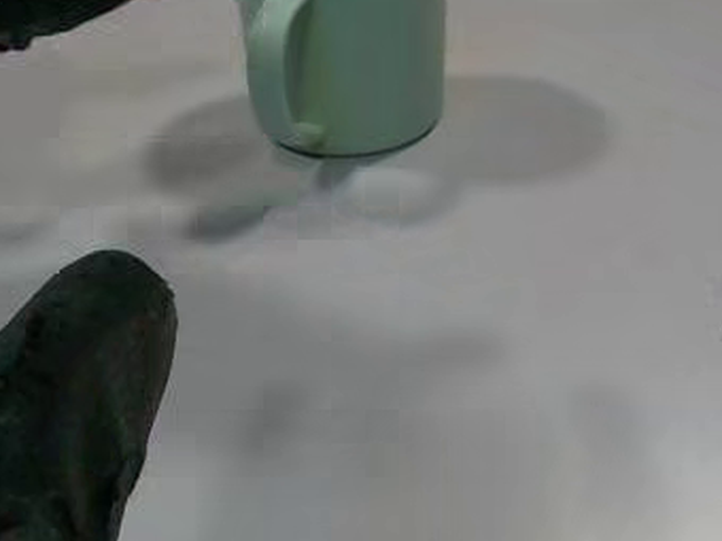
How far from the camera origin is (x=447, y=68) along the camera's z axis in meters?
0.39

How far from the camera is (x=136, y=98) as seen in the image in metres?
0.38

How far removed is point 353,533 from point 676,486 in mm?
80

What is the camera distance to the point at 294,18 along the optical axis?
0.969 feet

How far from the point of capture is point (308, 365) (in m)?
0.25

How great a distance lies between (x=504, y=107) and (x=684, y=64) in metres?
0.09

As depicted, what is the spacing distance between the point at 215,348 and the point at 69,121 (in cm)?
16.5

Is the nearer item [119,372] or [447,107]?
[119,372]

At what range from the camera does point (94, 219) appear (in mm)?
314

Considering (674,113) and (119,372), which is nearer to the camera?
(119,372)

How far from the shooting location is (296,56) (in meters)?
0.31

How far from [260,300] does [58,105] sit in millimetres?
172

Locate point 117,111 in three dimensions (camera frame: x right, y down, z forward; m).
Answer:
(-0.106, -0.069, 0.376)

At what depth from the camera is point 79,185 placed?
332mm

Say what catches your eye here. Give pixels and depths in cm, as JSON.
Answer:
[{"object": "mug", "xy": [342, 18], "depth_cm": 30.4}]

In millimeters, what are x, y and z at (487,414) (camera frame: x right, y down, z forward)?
(34, 39, 232)

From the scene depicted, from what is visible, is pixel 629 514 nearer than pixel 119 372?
No

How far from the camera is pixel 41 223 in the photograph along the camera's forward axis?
31.5 centimetres
